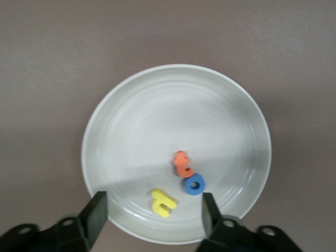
(1) Distance from the end of the fingers to the beige plate at (x=157, y=121), please.
1) 9 centimeters
2) 27 centimeters
3) 16 centimeters
Solution: 1
